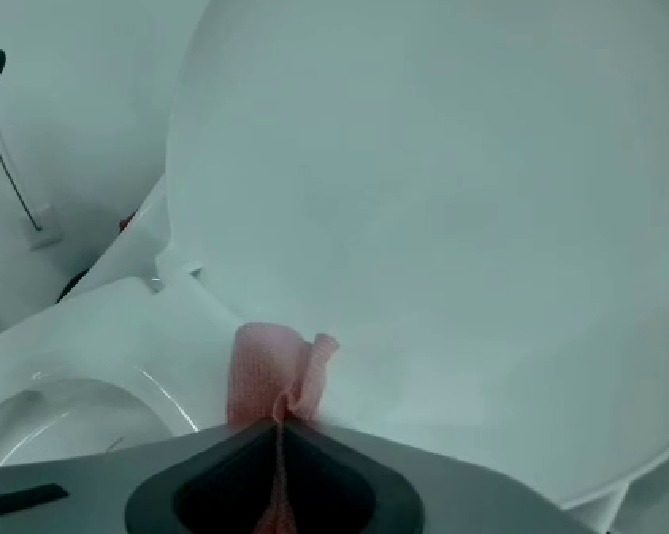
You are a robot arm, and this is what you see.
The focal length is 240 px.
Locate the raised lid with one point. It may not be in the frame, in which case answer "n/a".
x=485, y=184
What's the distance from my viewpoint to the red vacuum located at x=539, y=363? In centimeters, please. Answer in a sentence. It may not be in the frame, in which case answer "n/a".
n/a
